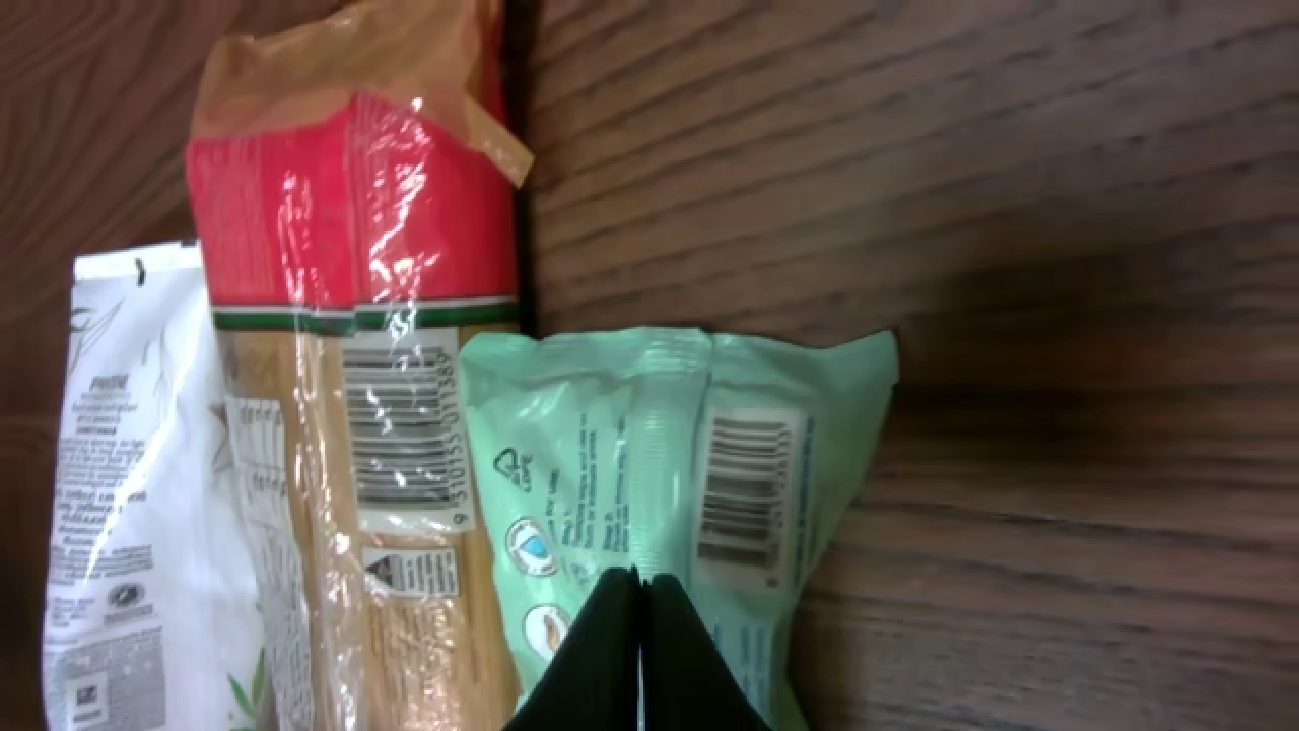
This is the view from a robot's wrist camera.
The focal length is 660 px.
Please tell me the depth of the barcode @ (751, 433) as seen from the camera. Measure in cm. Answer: 11.2 cm
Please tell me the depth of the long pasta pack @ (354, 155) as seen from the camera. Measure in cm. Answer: 13.3 cm
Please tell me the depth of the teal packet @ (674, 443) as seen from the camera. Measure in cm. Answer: 11.5 cm
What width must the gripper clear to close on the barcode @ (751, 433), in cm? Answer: 1.4 cm
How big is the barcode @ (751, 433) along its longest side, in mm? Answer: 28 mm
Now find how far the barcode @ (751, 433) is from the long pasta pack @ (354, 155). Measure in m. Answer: 0.097 m
